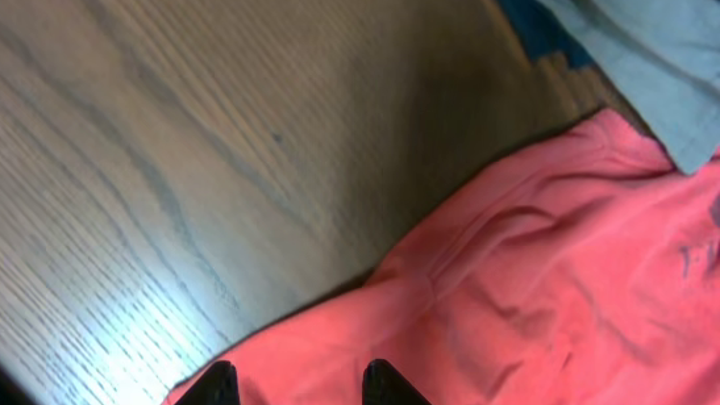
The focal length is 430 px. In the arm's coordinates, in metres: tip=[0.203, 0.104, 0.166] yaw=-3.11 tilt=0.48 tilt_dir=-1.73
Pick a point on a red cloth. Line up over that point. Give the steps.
Red cloth: pixel (537, 307)
Where the gripper would land: (273, 286)
Error right in the image ≈ 0.176 m
Error up in the image ≈ -0.014 m
Image right, in the arm's axes = (cos(yaw), sin(yaw)) = (cos(-3.11), sin(-3.11)) = (-1.000, -0.032)
Image up, in the arm's axes = (-sin(yaw), cos(yaw)) = (0.032, -1.000)
Move = error right × image right + error up × image up = 0.176 × (-1.000, -0.032) + (-0.014) × (0.032, -1.000) = (-0.176, 0.008) m
Goal = tip + move = (0.203, 0.104) + (-0.176, 0.008) = (0.027, 0.112) m
Distance to move = √((-0.176)² + 0.008²) = 0.176 m
Lined up before the move (within 0.02 m)? 0.176 ≥ 0.02, so no
